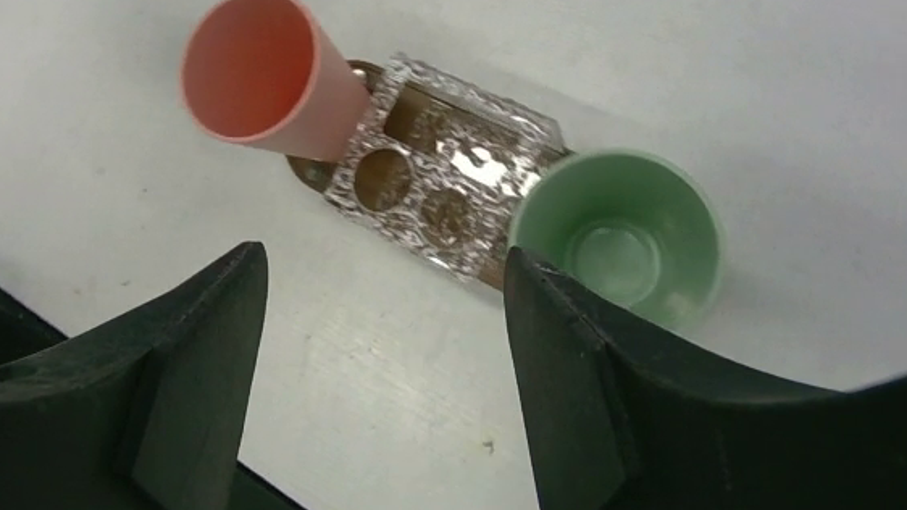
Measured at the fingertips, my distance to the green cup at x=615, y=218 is 27.7 cm.
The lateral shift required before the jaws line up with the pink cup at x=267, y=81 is 8.1 cm left.
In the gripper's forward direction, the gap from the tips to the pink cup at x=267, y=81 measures 23.8 cm.
